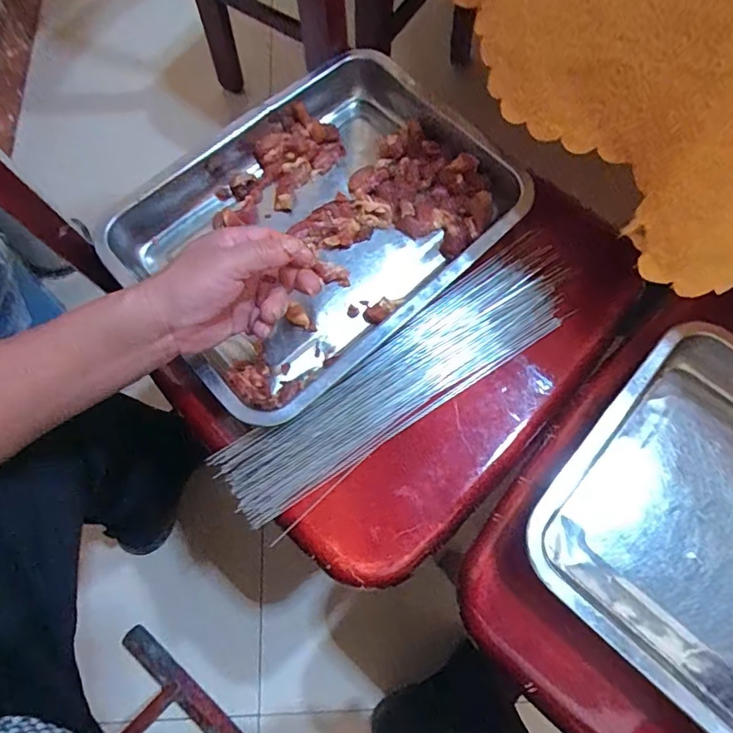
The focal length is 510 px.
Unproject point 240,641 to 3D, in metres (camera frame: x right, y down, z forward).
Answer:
(-0.192, 0.421, 0.774)

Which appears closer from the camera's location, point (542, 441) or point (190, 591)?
point (542, 441)

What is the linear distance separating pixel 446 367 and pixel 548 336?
0.102 metres

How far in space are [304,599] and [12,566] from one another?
1.562ft

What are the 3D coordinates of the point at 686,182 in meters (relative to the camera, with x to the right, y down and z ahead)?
(0.238, -0.137, 0.377)

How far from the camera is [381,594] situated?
782mm

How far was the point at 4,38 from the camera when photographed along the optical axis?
853 mm

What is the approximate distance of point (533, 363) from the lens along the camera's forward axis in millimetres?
463

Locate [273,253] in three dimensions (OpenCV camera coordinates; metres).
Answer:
(-0.066, -0.080, 0.361)

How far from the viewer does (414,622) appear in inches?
30.15

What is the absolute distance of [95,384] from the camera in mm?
349

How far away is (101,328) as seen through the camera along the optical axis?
33.5 centimetres

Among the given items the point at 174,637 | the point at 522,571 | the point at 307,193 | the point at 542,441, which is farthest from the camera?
the point at 174,637

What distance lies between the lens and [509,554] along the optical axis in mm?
407

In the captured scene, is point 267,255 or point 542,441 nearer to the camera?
point 267,255

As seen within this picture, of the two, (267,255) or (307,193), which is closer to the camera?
(267,255)

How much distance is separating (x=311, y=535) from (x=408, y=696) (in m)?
0.485

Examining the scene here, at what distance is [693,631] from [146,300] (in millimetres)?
470

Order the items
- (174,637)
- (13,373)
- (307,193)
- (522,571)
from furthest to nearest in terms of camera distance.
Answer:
(174,637), (307,193), (522,571), (13,373)

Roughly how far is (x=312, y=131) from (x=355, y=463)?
1.130 ft

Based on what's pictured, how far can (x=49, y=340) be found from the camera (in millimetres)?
331

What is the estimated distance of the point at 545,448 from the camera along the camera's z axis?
0.445m

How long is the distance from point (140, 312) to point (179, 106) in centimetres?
84.7
